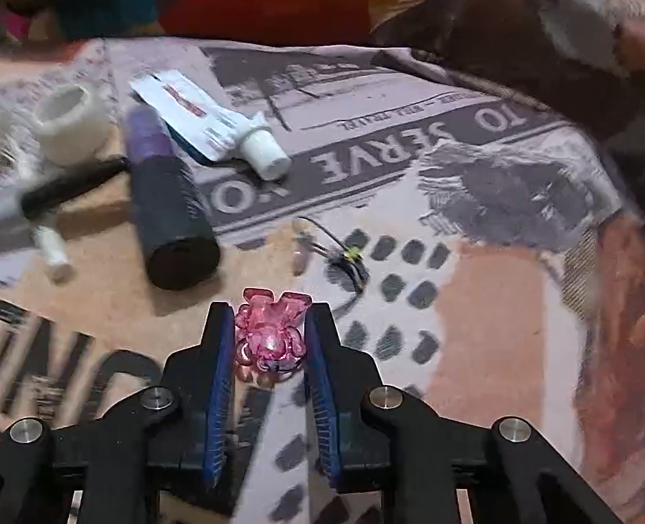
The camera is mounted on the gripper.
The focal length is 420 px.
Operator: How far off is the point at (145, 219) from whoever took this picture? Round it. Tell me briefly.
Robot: Approximately 0.13 metres.
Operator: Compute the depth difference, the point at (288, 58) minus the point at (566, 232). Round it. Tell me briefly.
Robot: By about 0.06 metres.
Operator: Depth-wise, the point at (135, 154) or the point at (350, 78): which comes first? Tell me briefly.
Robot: Pretty sure it's the point at (135, 154).
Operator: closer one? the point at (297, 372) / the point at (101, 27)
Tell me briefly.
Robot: That's the point at (297, 372).
